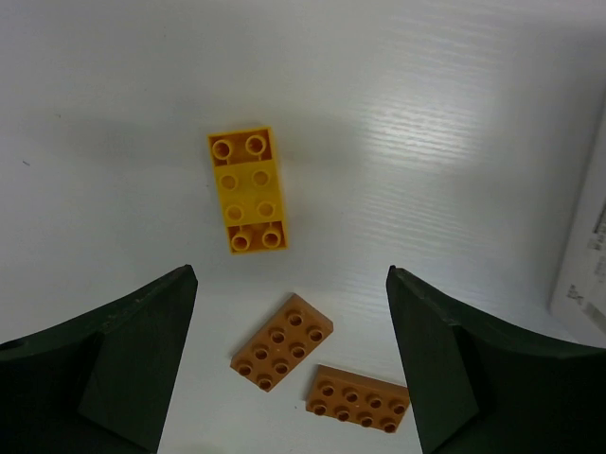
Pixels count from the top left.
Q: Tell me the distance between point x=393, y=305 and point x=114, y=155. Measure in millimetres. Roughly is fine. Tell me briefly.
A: Roughly 165 mm in a straight line.
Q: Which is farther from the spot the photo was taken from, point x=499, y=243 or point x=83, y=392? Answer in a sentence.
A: Point x=499, y=243 is further away.
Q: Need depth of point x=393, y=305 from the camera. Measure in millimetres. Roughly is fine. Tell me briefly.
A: 139 mm from the camera.
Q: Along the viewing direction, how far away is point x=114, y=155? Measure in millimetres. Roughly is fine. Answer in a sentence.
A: It's about 200 mm away.
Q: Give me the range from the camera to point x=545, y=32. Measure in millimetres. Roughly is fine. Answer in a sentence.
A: It's 178 mm away.
